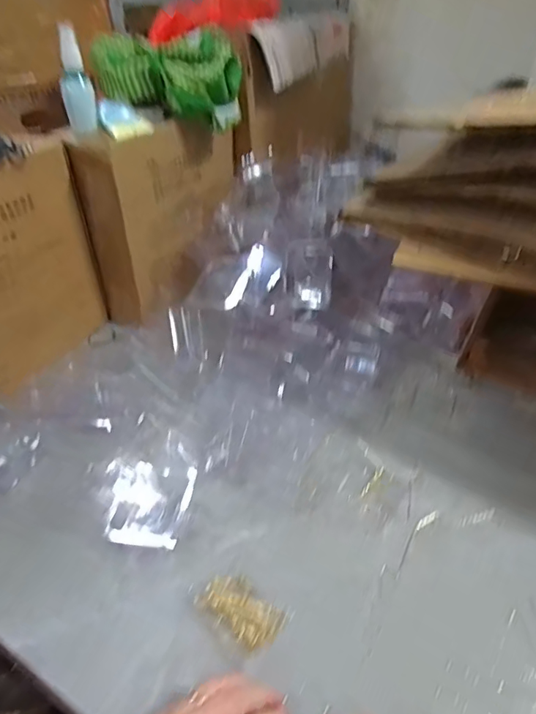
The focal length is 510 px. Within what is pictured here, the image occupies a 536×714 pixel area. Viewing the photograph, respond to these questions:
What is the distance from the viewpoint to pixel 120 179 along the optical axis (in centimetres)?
65.1

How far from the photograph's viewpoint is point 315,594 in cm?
44.3

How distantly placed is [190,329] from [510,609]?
457 mm

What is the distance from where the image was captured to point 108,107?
73.3 centimetres

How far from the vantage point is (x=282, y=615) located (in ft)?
1.395

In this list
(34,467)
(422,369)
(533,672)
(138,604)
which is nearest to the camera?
(533,672)

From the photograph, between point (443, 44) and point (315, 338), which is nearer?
point (315, 338)

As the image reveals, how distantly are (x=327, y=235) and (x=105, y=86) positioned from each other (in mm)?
388

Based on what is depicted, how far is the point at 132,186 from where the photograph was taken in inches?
26.46

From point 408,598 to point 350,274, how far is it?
0.495 metres

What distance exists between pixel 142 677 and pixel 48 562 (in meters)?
0.150

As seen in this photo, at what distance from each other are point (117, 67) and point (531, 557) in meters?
0.804

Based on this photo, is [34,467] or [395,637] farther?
[34,467]

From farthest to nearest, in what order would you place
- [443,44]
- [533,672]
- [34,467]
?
[443,44] > [34,467] > [533,672]

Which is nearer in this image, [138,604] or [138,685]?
[138,685]

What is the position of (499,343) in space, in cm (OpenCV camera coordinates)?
(32.5, -1.9, 71.2)

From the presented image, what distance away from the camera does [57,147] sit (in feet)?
2.127

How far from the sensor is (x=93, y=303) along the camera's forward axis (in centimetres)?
75.1

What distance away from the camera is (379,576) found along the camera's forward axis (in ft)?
1.510

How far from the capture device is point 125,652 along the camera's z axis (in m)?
0.411

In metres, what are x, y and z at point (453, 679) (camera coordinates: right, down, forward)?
(0.144, 0.250, 0.391)

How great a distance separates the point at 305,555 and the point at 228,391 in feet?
0.741

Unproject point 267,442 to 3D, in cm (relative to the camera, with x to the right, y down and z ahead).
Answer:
(0.0, 9.7, 56.8)
